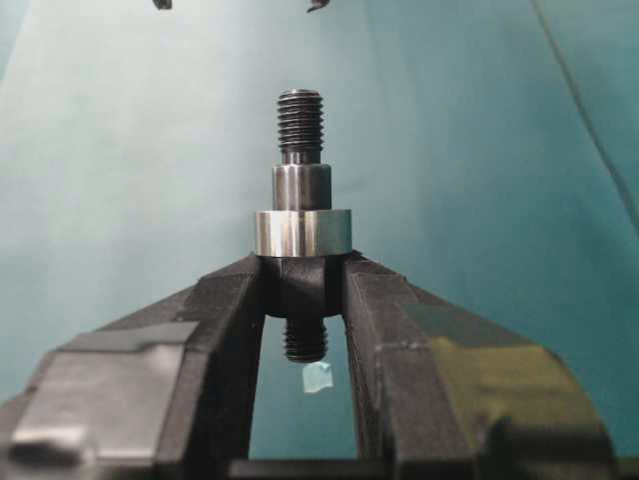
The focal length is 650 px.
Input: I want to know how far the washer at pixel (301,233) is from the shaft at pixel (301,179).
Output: about 1.4 centimeters
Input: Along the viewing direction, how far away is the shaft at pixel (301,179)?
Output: about 14.7 centimeters
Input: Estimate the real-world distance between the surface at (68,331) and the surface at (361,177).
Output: about 15.5 centimeters
